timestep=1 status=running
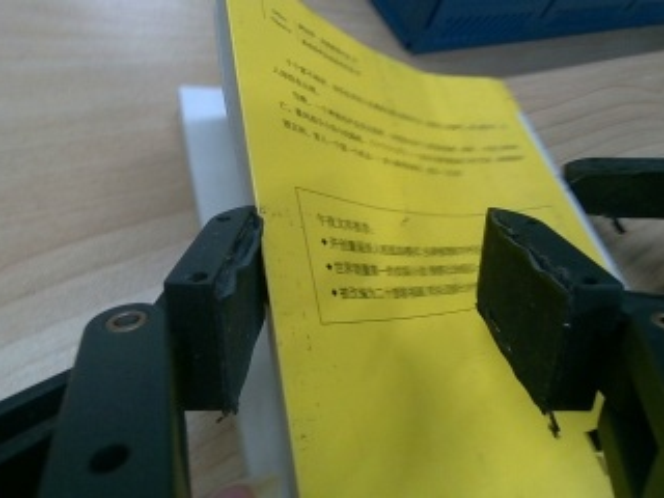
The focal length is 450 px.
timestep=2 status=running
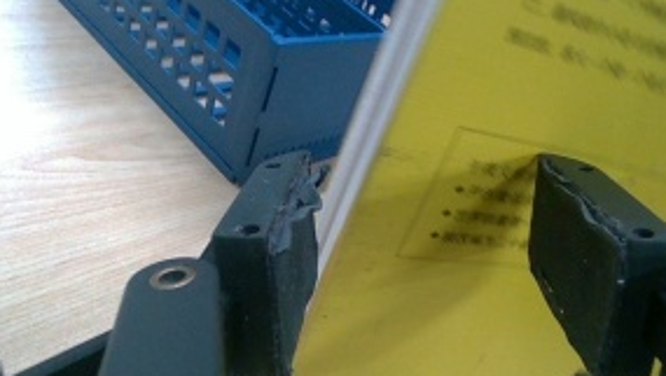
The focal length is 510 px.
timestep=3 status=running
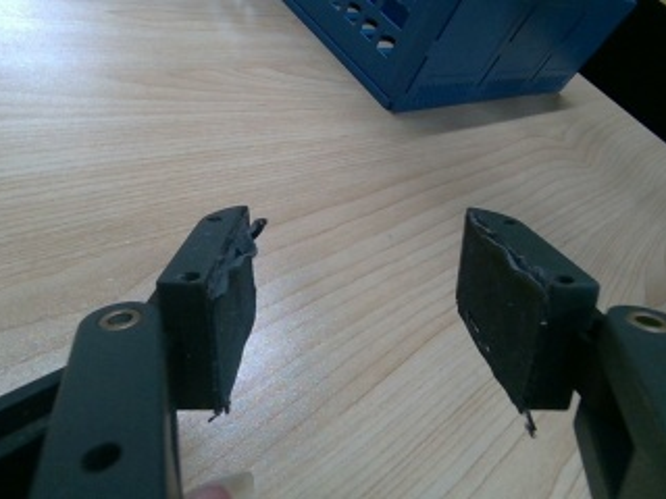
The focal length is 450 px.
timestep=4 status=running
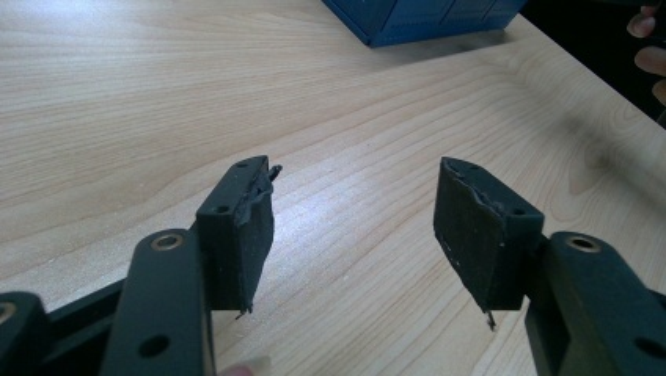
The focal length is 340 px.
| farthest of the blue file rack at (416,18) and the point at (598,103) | the point at (598,103) |
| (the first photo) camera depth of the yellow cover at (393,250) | 0.114 m |
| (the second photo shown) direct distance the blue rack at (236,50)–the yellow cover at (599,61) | 0.209 m |
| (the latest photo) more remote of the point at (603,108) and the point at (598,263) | the point at (603,108) |
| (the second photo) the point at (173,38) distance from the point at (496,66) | 0.245 m |
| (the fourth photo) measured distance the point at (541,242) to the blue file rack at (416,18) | 0.252 m |
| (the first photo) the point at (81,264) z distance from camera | 0.135 m |
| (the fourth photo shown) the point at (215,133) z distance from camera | 0.168 m |
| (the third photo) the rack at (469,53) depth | 0.282 m |
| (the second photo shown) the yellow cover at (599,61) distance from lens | 0.097 m |
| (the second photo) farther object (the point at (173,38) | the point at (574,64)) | the point at (173,38) |
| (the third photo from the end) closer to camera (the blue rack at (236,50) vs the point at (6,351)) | the point at (6,351) |
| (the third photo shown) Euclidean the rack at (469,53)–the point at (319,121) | 0.110 m |
